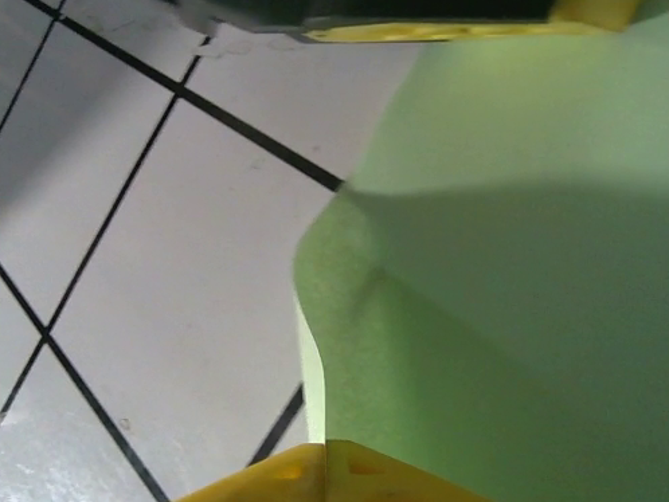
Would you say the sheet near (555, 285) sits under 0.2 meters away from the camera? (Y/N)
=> Y
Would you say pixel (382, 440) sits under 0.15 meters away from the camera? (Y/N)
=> Y
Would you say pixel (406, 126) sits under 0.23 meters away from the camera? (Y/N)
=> Y
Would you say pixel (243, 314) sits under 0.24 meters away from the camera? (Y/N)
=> Y
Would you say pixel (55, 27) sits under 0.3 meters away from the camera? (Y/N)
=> Y
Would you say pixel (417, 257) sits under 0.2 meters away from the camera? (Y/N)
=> Y
